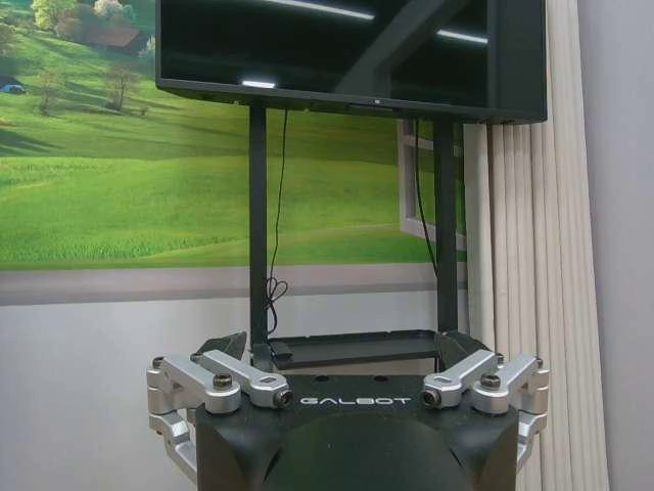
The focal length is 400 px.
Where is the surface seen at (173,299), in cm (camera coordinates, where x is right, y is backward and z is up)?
(-39.2, -105.7, -13.2)

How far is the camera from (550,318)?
1.125m

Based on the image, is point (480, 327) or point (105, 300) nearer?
point (105, 300)

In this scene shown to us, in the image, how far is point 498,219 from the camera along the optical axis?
3.640 feet

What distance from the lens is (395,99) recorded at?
938 millimetres

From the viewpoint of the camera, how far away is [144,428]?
1.005 m

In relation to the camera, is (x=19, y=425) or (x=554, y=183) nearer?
(x=19, y=425)

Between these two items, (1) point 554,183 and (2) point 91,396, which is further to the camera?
(1) point 554,183

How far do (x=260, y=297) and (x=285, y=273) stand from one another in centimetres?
17.2

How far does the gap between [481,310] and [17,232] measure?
4.017 ft

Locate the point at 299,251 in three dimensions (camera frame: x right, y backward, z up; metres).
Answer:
(-0.060, -1.129, -0.005)

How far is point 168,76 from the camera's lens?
0.815 meters

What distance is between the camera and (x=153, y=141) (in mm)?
1054

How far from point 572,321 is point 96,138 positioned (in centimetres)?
139.8

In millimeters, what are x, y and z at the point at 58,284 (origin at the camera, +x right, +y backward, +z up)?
(-662, -1002, -90)

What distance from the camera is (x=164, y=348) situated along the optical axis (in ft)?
3.439

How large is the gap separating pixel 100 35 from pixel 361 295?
987 millimetres

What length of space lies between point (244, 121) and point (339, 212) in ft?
1.202

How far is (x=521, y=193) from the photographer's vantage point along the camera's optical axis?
112.4cm

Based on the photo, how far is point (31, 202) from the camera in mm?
991

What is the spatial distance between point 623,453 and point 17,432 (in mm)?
1614
